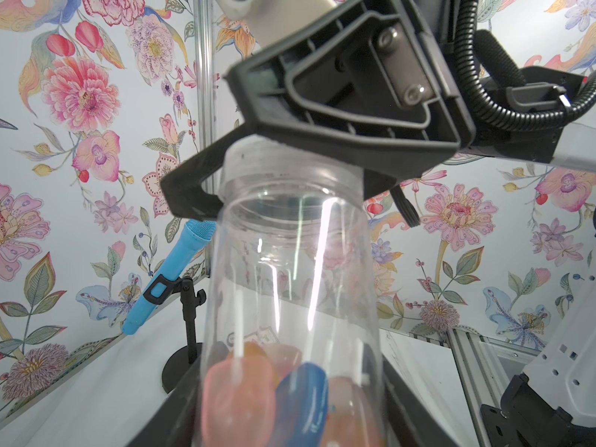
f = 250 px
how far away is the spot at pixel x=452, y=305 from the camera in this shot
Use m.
0.664

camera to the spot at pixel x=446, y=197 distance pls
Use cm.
60.6

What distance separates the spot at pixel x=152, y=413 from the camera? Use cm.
41.7

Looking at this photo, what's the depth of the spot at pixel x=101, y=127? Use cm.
49.1

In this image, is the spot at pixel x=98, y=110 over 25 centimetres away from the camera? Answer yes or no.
Yes.

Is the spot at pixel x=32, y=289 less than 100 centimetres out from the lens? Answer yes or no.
Yes.

